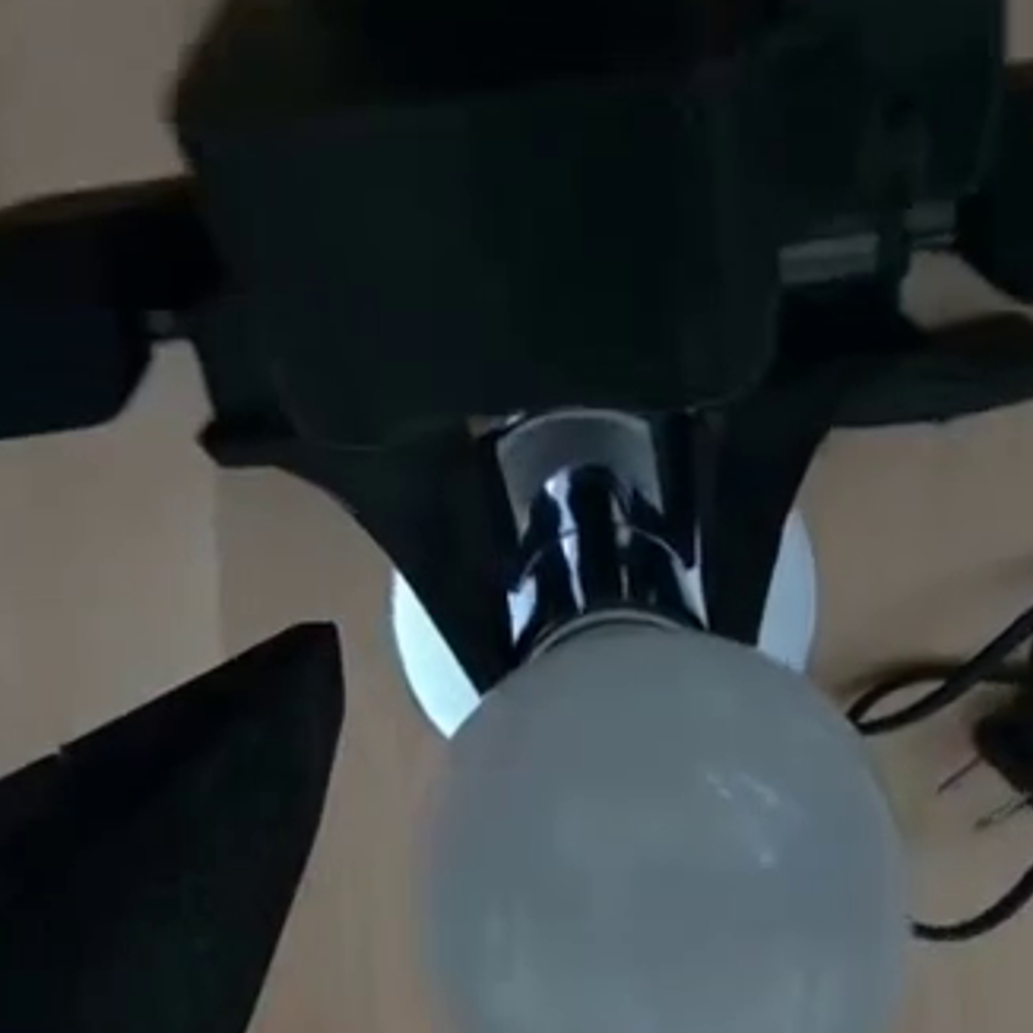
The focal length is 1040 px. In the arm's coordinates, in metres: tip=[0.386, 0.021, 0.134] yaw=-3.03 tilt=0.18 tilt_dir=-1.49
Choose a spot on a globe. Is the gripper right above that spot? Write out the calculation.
Globe: pixel (660, 825)
Spot straight below the gripper: (691, 658)
Offset right in the image: about -0.004 m
Offset up in the image: about -0.014 m
Image right, in the arm's axes = (cos(yaw), sin(yaw)) = (cos(-3.03), sin(-3.03)) = (-0.994, -0.111)
Image up, in the arm's axes = (-sin(yaw), cos(yaw)) = (0.111, -0.994)
Move = offset right * image right + offset up * image up = -0.004 * (-0.994, -0.111) + (-0.014) * (0.111, -0.994) = (0.002, 0.014) m
Goal = tip + move = (0.386, 0.021) + (0.002, 0.014) = (0.388, 0.035) m
Length of the move = sqrt(0.002^2 + 0.014^2) = 0.014 m
Lined up (within 0.02 m)? 0.014 < 0.02, so yes
